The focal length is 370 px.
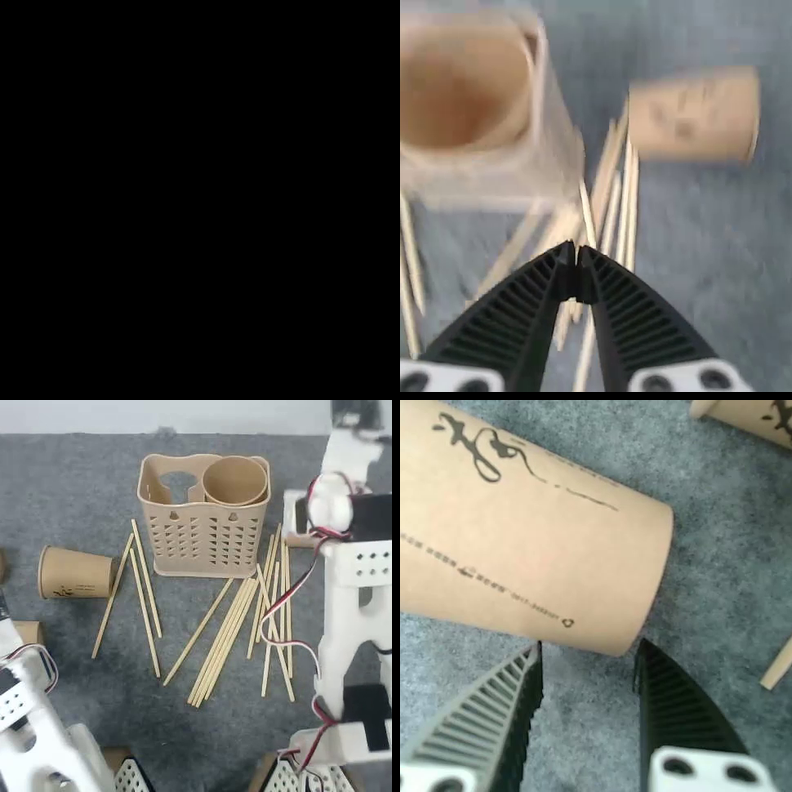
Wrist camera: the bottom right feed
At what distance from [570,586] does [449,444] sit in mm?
47

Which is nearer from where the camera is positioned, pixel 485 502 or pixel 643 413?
pixel 485 502

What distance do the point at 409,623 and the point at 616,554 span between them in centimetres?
10.7

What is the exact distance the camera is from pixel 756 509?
0.497ft

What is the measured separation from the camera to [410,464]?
88 mm

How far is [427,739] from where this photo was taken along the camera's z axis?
8.2 centimetres

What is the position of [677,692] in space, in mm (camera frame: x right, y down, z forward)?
(22, 27, 103)

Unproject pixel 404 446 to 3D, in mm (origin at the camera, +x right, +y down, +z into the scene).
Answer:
(-46, -36, 88)

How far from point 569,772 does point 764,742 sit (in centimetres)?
7.9

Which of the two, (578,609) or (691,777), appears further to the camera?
(578,609)

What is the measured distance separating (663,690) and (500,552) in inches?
2.29

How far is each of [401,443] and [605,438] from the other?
3.50 inches

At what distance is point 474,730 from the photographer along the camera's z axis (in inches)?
3.34

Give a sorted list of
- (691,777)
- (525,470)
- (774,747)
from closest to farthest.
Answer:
(691,777) → (525,470) → (774,747)

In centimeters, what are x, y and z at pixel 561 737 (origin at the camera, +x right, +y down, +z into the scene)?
(-1.4, 5.9, 15.3)

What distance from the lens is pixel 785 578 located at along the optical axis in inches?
5.93

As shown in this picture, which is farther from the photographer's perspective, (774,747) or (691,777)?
(774,747)

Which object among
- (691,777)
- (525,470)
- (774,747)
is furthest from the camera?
(774,747)

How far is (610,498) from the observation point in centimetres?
10.2

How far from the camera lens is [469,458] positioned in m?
0.091

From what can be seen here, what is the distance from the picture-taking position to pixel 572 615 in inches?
3.95

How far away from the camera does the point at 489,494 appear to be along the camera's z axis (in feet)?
0.300
